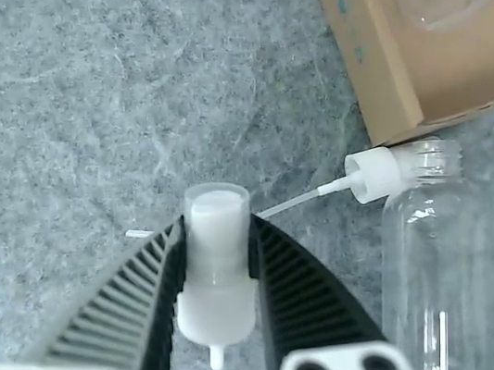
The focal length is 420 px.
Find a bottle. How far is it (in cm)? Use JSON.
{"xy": [432, 237], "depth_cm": 18.7}
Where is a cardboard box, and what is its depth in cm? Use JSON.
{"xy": [422, 81], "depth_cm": 19.6}
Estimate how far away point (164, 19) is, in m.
0.208
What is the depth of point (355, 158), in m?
0.182
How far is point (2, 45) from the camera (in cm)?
21.2
